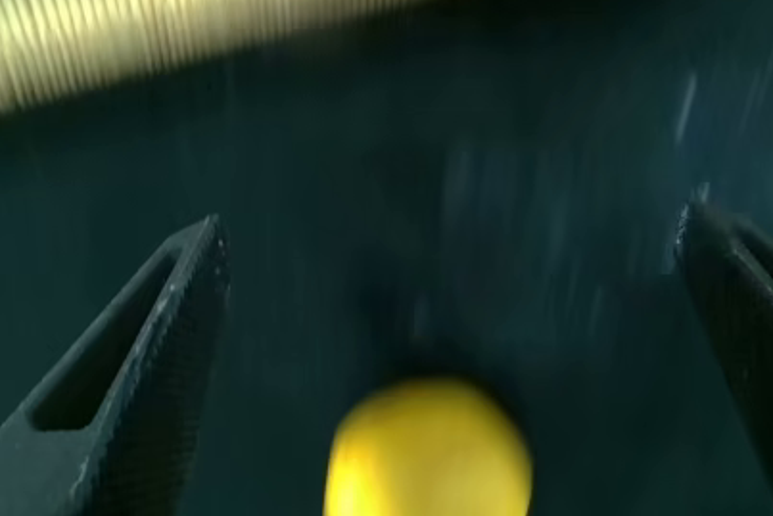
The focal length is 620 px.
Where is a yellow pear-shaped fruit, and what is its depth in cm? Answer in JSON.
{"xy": [428, 482], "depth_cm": 18.0}
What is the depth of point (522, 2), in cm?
20.6
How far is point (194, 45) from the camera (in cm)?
20.1
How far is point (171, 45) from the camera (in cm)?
19.9
